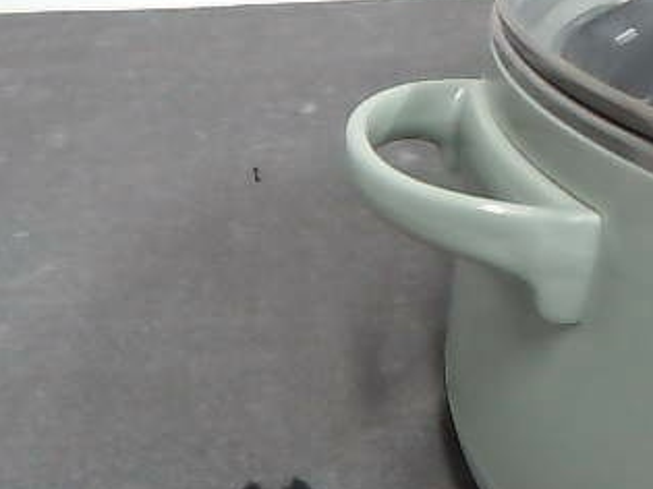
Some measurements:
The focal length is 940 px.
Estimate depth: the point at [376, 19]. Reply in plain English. Looks like 0.701 metres.
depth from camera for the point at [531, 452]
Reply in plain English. Estimated at 0.220 metres.
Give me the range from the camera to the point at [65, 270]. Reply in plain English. It's 0.405 metres away.
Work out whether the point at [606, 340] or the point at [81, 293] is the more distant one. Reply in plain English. the point at [81, 293]
